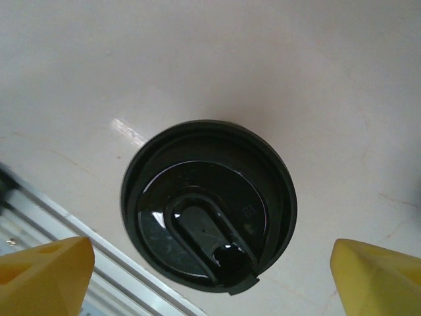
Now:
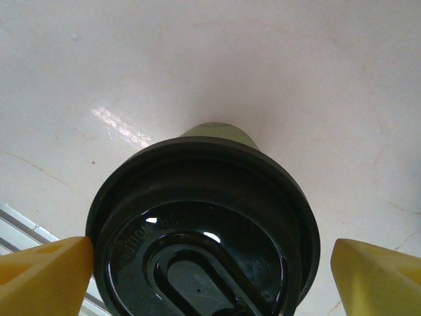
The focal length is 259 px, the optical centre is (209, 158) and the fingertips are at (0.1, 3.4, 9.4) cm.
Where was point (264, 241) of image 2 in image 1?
[250, 192]
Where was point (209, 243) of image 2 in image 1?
[211, 193]
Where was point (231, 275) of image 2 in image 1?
[227, 217]
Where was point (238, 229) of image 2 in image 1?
[232, 182]
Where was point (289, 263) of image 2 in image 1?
[269, 205]
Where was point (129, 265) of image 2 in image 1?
[152, 211]
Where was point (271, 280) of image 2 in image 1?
[256, 223]
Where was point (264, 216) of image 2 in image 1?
[248, 172]
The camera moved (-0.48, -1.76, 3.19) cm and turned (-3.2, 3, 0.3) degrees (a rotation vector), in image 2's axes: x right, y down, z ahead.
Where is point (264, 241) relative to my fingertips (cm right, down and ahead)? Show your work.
Match in image 1: (250, 192)
Lens distortion: small
Corrected for the turn = (250, 192) rotated by (3.2, -3, -0.3) degrees = (236, 177)
Disparity in y = 177 - 241 = -64 px
Pixels from centre = 177 - 158 = 19 px
Depth = (focal length × move down - pixels from centre × move ahead) / disparity = (259 × (-1.76) - 19 × 3.19) / (-64) = (-455.84 - 60.61) / (-64) = -516.45 / (-64) = 8.1 cm
Right of the camera = (x - centre x) × depth / focal length = (264 - 209) × 8.1 / 259 = 1.7 cm
Down from the camera = (y - centre y) × depth / focal length = (241 - 158) × 8.1 / 259 = 2.6 cm
Offset = (right, down, depth) - fingertips = (1.7, 2.6, 8.1) - (0.1, 3.4, 9.4) = (1.6, -0.8, -1.3) cm
Would closing now pinch that exact spot? maybe
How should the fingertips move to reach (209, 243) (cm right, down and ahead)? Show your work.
Match in image 1: (211, 193)
Lens distortion: small
Corrected for the turn = (211, 193) rotated by (3.2, -3, -0.3) degrees = (198, 178)
Disparity in y = 178 - 243 = -65 px
Pixels from centre = 178 - 158 = 20 px
Depth = (focal length × move down - pixels from centre × move ahead) / disparity = (259 × (-1.76) - 20 × 3.19) / (-65) = (-455.84 - 63.8) / (-65) = -519.64 / (-65) = 8.0 cm
Right of the camera = (x - centre x) × depth / focal length = (209 - 209) × 8.0 / 259 = 0.0 cm
Down from the camera = (y - centre y) × depth / focal length = (243 - 158) × 8.0 / 259 = 2.6 cm
Offset = (right, down, depth) - fingertips = (0.0, 2.6, 8.0) - (0.1, 3.4, 9.4) = (-0.1, -0.8, -1.4) cm
Would closing now pinch that exact spot? maybe
